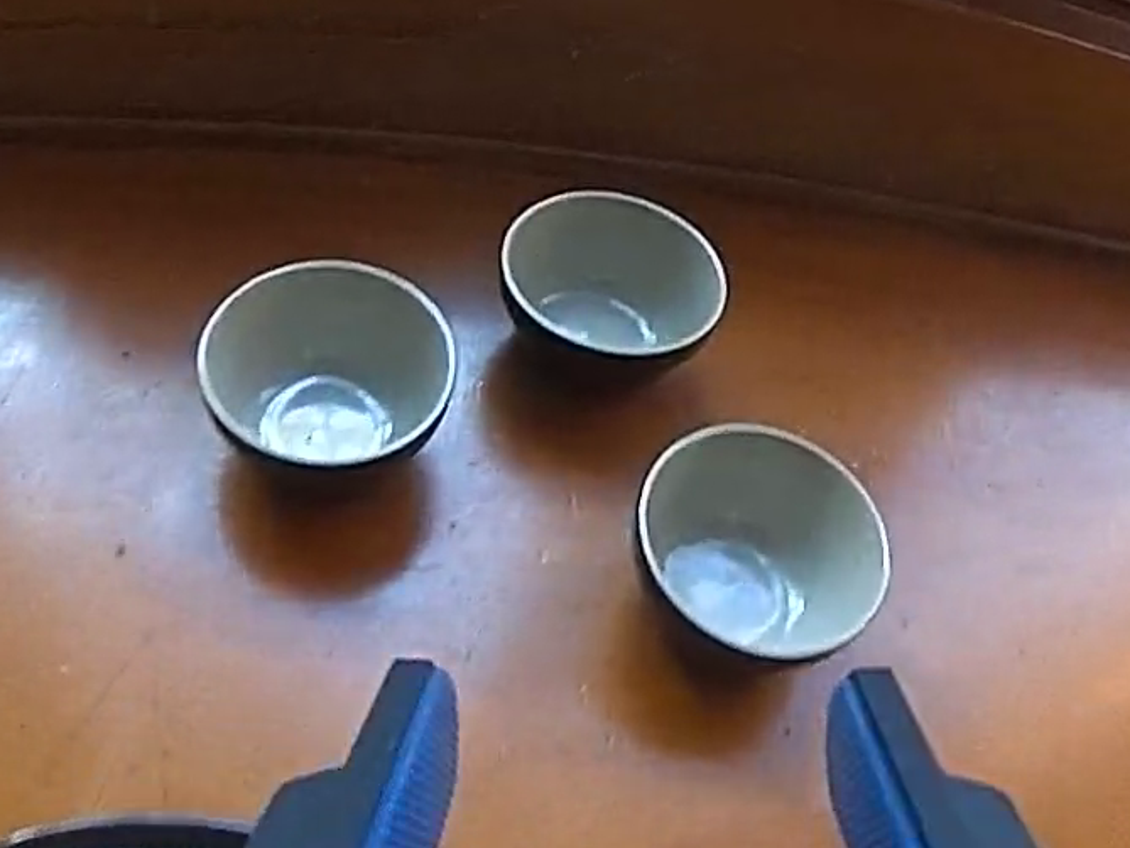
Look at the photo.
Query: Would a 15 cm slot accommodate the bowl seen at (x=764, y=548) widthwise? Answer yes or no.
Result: Yes
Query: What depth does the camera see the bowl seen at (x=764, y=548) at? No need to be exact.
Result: 26 cm
